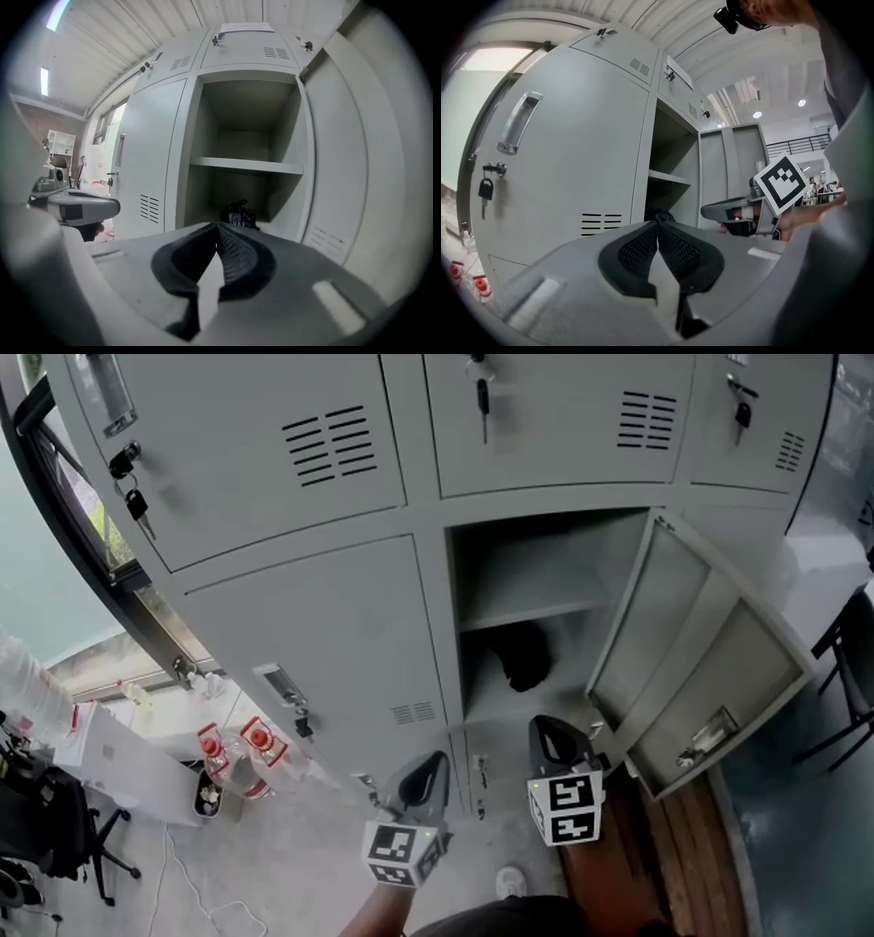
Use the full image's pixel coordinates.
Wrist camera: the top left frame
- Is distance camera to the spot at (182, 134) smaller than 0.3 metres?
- Yes.
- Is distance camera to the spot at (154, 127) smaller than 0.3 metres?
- Yes.
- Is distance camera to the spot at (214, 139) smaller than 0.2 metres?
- No.
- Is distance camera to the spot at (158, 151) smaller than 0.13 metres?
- No.
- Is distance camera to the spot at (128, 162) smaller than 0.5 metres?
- Yes.
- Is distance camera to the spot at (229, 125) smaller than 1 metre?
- Yes.
